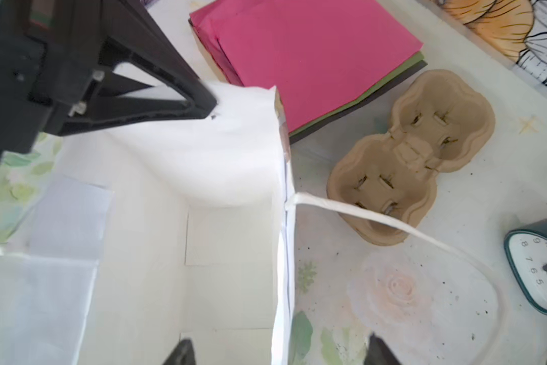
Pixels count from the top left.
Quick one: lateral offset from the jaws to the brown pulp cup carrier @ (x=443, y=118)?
right: 21.4 cm

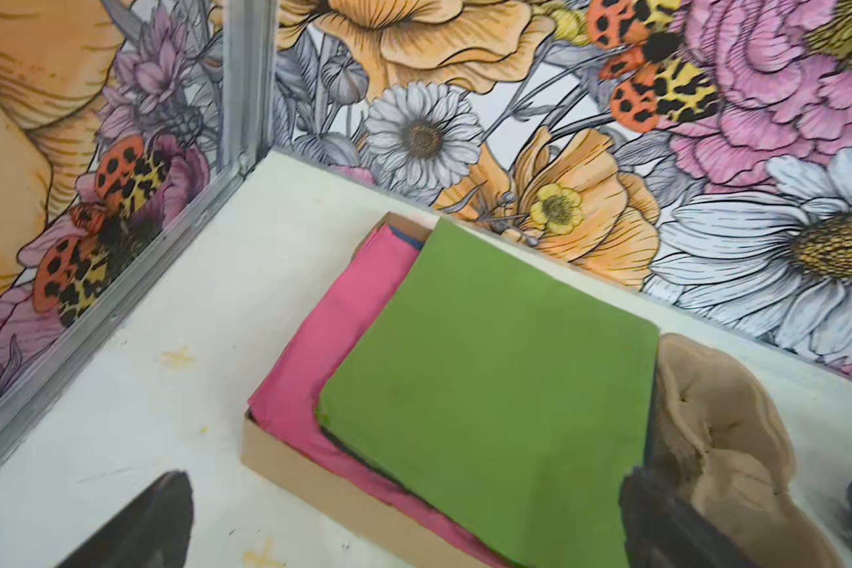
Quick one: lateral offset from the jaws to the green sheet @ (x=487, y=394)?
right: 5.6 cm

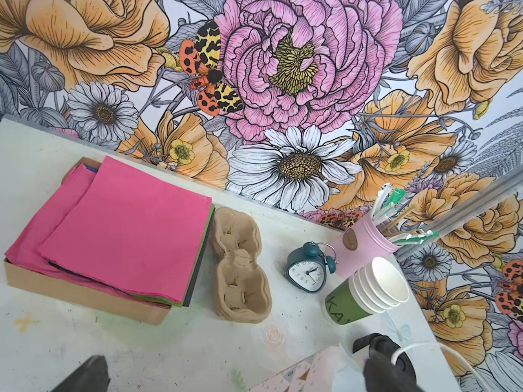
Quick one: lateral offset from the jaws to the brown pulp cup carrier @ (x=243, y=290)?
right: 1.5 cm

